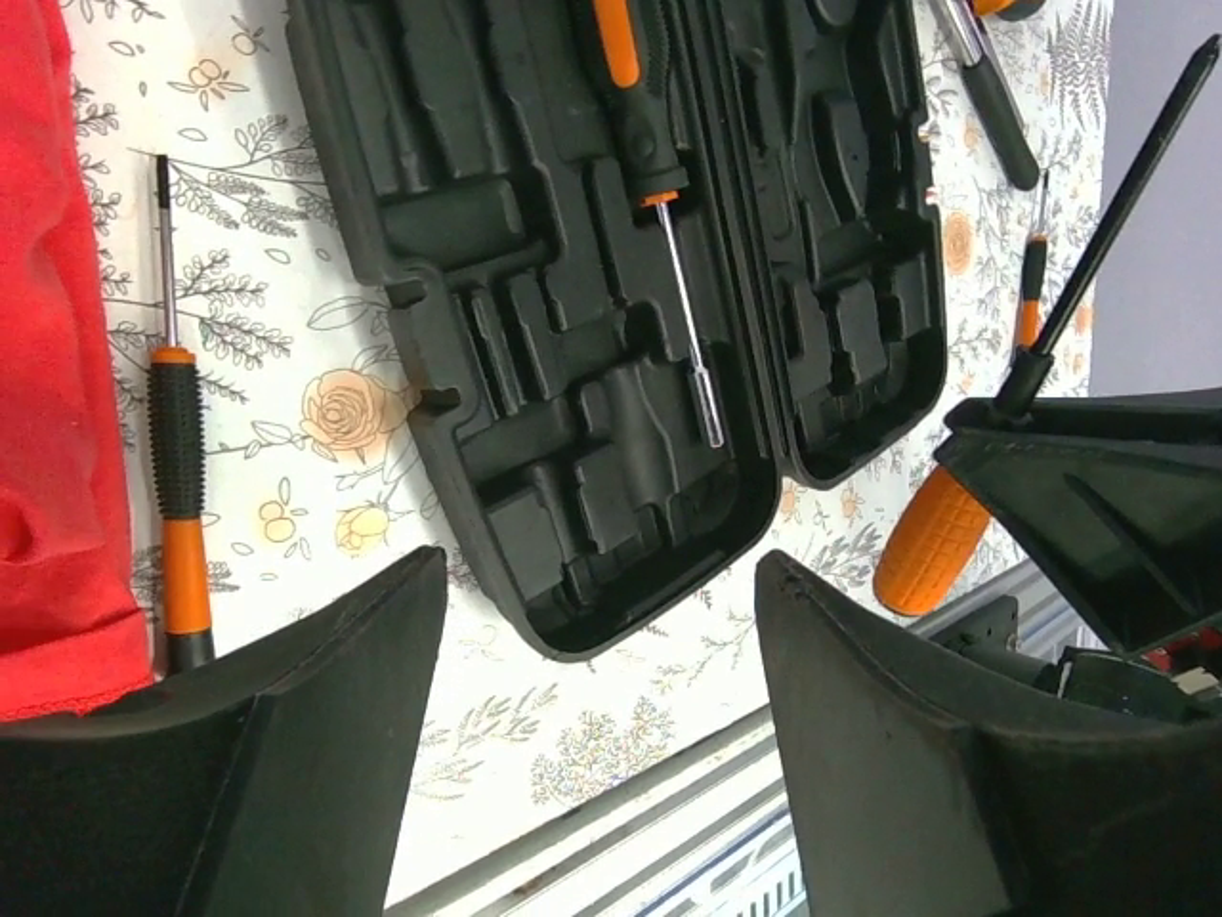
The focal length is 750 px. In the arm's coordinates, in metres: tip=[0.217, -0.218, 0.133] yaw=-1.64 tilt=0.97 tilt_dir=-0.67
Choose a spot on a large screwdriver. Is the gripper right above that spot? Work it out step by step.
Large screwdriver: pixel (930, 545)
Where the gripper would land: (363, 488)
Gap right in the picture ≈ 0.144 m
Gap up in the picture ≈ -0.019 m
Picture right, in the arm's axes = (cos(yaw), sin(yaw)) = (cos(-1.64), sin(-1.64)) = (-0.069, -0.998)
Picture up, in the arm's axes = (-sin(yaw), cos(yaw)) = (0.998, -0.069)
Move = gap right × picture right + gap up × picture up = 0.144 × (-0.069, -0.998) + (-0.019) × (0.998, -0.069) = (-0.029, -0.142) m
Goal = tip + move = (0.217, -0.218) + (-0.029, -0.142) = (0.188, -0.360) m
Length of the move = √((-0.029)² + (-0.142)²) = 0.145 m
Lined up (within 0.02 m)? 0.145 ≥ 0.02, so no
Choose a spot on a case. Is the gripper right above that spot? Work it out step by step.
Case: pixel (455, 113)
Where the gripper would land: (363, 488)
Gap right in the picture ≈ 0.022 m
Gap up in the picture ≈ 0.115 m
Picture right, in the arm's axes = (cos(yaw), sin(yaw)) = (cos(-1.64), sin(-1.64)) = (-0.069, -0.998)
Picture up, in the arm's axes = (-sin(yaw), cos(yaw)) = (0.998, -0.069)
Move = gap right × picture right + gap up × picture up = 0.022 × (-0.069, -0.998) + 0.115 × (0.998, -0.069) = (0.113, -0.030) m
Goal = tip + move = (0.217, -0.218) + (0.113, -0.030) = (0.330, -0.248) m
Length of the move = √(0.113² + (-0.030)²) = 0.117 m
Lined up (within 0.02 m)? 0.117 ≥ 0.02, so no
